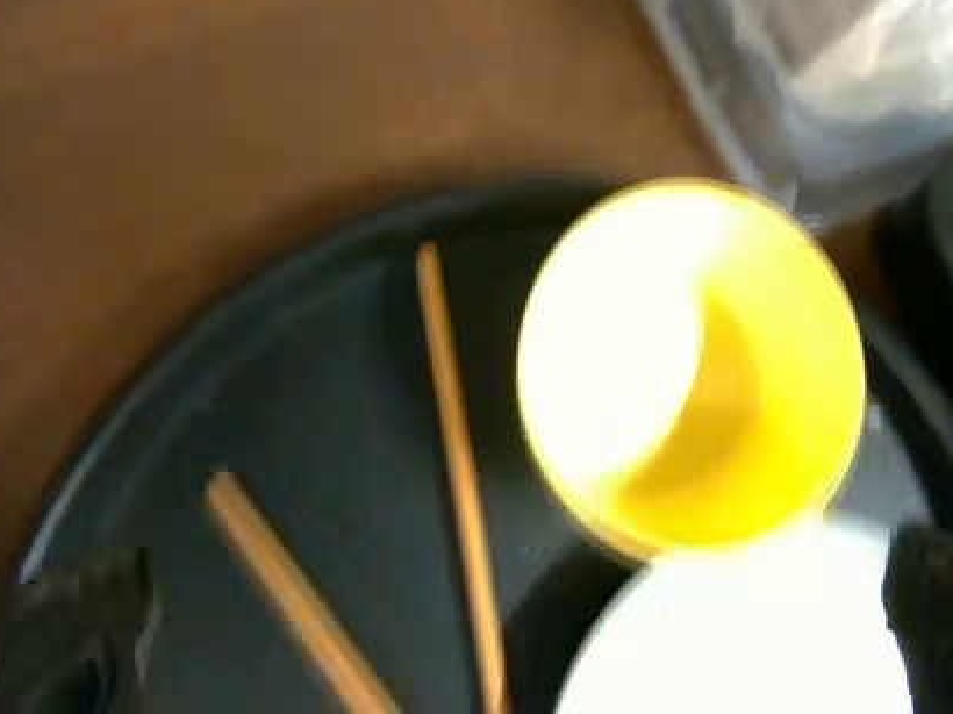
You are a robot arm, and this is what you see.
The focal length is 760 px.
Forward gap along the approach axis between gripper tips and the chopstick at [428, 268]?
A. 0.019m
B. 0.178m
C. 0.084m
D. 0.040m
B
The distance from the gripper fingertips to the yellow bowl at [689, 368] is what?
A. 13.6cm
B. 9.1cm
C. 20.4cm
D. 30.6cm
C
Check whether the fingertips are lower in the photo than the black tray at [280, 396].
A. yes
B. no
A
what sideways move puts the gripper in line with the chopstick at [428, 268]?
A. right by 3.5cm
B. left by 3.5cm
B
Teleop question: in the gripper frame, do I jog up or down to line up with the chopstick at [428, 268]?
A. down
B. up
A
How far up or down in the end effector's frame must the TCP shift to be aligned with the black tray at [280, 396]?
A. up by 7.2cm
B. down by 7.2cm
B
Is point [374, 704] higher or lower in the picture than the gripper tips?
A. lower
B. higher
A
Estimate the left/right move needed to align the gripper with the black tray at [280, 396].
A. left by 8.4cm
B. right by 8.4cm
A
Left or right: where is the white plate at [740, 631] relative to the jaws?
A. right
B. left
A
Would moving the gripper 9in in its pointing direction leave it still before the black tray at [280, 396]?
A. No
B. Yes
A
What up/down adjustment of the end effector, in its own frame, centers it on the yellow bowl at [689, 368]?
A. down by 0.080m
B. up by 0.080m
A
